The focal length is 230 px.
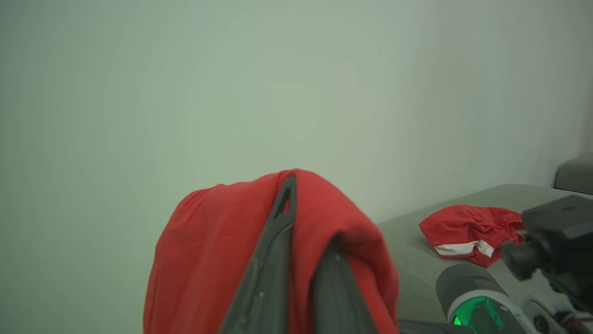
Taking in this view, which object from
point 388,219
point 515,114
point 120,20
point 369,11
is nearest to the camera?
point 120,20

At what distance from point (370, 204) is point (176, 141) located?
0.612 m

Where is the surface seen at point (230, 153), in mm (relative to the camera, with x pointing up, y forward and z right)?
(54, 546, -160)

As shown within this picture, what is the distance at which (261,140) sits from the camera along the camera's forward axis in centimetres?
57.1

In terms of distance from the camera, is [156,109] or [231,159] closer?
[156,109]

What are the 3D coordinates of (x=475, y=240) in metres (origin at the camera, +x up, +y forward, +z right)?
(-0.143, 0.490, 0.397)

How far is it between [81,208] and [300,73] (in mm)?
565

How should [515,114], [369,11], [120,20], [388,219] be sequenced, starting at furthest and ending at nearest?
[515,114] → [388,219] → [369,11] → [120,20]

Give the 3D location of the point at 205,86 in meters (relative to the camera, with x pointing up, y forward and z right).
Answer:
(0.195, 0.487, -0.201)

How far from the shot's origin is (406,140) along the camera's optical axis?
0.776 metres

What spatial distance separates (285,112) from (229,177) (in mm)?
216

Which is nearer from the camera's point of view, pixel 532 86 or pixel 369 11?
pixel 369 11

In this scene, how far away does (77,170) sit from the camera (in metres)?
0.421

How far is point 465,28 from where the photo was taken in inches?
30.11

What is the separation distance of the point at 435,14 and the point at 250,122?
698 mm

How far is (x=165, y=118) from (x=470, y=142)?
3.632ft

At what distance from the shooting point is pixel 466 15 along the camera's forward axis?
2.481 ft

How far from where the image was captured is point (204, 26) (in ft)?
1.502

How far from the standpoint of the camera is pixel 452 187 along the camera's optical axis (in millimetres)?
930

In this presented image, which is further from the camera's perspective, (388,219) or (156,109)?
(388,219)

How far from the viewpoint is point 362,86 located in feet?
2.162

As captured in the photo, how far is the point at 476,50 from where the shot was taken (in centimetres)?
81.2

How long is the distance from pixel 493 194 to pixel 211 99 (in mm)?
1114
